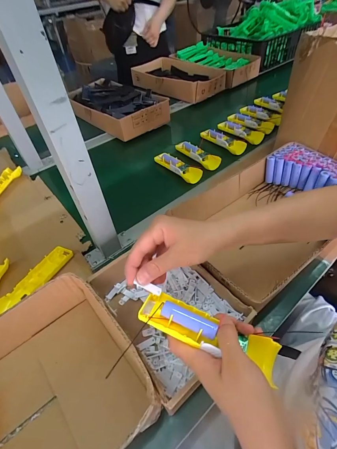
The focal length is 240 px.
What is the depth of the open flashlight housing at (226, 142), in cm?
76.6
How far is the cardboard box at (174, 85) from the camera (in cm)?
105.4
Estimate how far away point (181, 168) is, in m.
0.672
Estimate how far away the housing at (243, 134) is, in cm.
79.3
